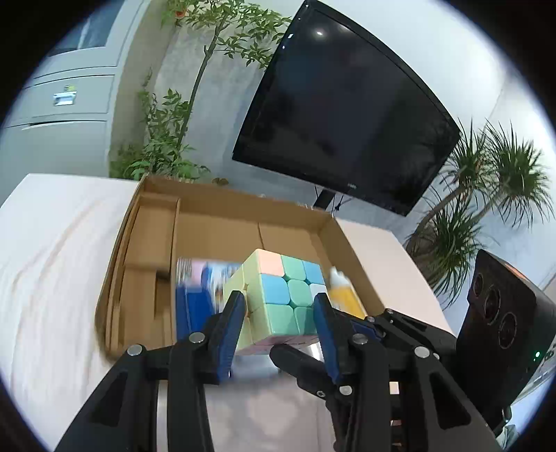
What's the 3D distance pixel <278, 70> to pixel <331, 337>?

77 centimetres.

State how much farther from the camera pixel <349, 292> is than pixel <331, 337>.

26 centimetres.

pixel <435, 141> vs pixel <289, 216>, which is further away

Pixel <435, 141>.

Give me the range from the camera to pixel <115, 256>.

22 centimetres.

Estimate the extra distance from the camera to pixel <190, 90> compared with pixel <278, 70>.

19 centimetres.

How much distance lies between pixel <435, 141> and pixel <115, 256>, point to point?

132 centimetres.

